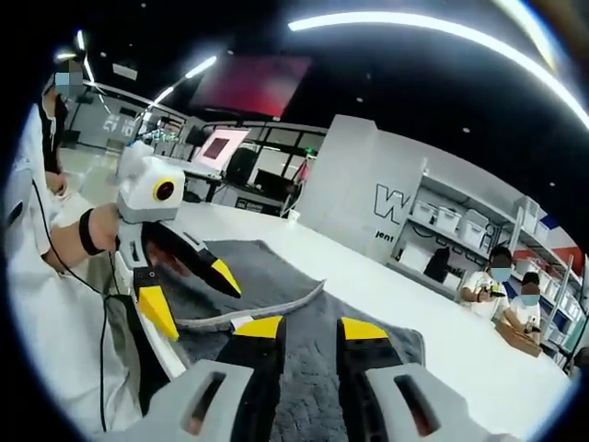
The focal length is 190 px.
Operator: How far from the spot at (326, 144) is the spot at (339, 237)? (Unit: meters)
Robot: 2.161 meters
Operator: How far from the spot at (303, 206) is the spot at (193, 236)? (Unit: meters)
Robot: 2.818 meters
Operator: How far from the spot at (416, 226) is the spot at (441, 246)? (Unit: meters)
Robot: 0.482 meters
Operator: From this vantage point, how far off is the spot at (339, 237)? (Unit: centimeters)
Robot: 136.7 centimeters
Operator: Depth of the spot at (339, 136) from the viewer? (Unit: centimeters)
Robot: 287.5 centimeters
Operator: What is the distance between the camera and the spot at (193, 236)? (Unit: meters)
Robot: 0.212 meters
